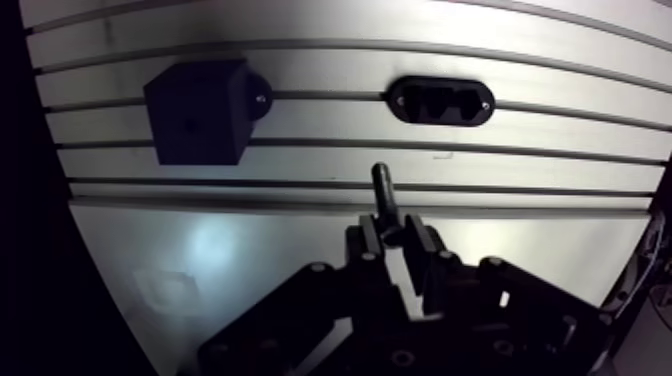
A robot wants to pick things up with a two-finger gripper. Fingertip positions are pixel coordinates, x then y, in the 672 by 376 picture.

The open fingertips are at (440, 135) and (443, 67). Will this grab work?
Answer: Yes

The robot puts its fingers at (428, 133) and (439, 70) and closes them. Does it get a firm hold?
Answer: Yes

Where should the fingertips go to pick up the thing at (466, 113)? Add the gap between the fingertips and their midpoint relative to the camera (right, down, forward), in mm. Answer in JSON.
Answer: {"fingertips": [[440, 128], [446, 74]], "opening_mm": 54, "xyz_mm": [112, -83, 336]}

